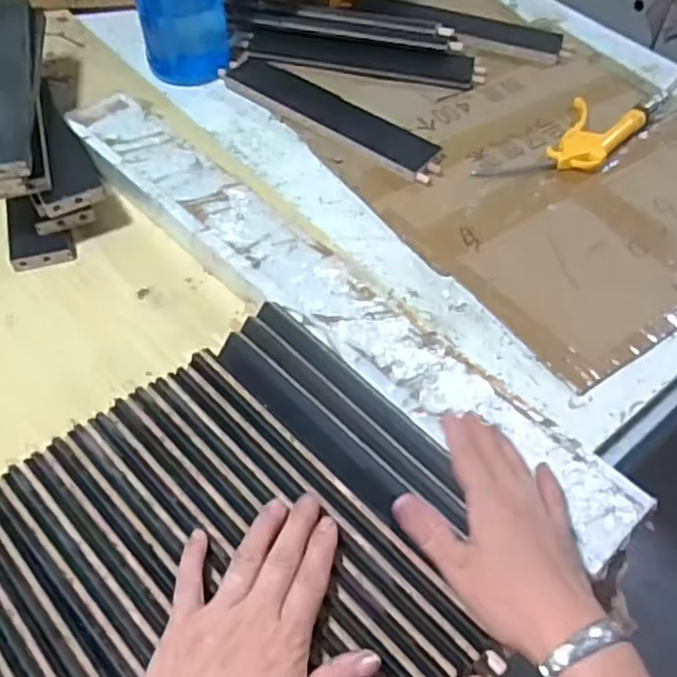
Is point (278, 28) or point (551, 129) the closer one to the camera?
point (551, 129)

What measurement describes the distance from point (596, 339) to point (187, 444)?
0.38 metres

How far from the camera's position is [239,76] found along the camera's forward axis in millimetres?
857

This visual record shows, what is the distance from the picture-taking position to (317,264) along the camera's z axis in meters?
0.61

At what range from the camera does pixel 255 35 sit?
89.4 cm

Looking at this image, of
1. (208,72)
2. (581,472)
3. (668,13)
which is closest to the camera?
(581,472)

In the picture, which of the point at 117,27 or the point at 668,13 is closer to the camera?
the point at 117,27

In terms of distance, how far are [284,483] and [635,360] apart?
348 mm

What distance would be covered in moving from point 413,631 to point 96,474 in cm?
23.5

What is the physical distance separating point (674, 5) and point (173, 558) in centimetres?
184.5

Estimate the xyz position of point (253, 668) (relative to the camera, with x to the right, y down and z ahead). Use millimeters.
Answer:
(-45, 175, 367)

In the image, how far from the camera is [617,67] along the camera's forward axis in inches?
35.05

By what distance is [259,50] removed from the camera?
2.895 ft

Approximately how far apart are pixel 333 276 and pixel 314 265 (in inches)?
0.85

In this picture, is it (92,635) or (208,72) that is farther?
(208,72)

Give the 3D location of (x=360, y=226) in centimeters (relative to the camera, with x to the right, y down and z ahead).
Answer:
(2.3, -11.7, 71.8)

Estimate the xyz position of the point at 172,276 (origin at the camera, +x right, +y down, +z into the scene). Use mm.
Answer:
(-157, -58, 655)

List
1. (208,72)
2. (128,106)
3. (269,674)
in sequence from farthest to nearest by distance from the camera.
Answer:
(208,72)
(128,106)
(269,674)

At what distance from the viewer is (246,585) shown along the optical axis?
1.337 ft

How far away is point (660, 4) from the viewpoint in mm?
1720

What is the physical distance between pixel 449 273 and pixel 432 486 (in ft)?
0.87

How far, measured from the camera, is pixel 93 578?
0.43 meters

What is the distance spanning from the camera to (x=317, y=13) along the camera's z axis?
90.8cm
